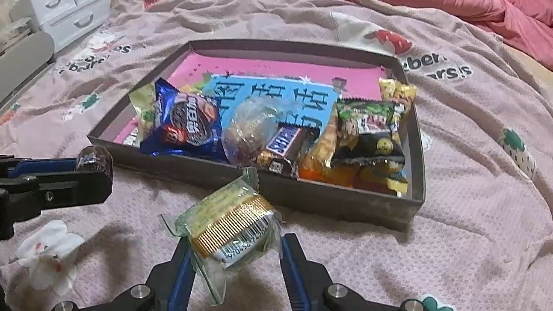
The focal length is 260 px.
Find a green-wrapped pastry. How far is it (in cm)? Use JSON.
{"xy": [230, 223], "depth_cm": 10.3}
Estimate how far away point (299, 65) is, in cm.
32.0
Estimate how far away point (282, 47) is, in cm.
32.4
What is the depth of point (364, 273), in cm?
14.6
